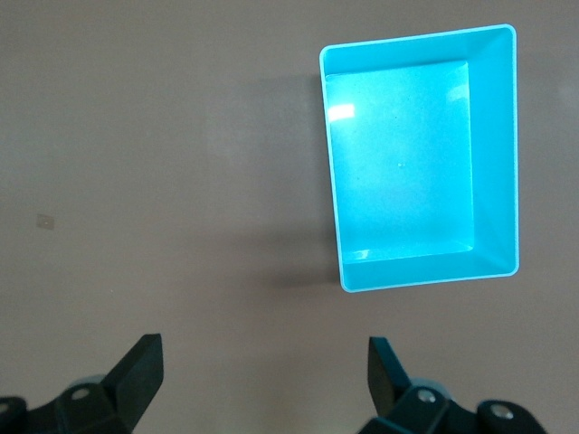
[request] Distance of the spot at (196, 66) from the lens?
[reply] 0.528 meters
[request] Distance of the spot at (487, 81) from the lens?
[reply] 0.484 meters
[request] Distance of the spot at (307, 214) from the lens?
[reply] 0.560 meters
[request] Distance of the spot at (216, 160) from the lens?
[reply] 0.549 meters
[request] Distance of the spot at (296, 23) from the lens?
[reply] 0.517 meters
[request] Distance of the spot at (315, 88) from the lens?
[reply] 0.531 meters
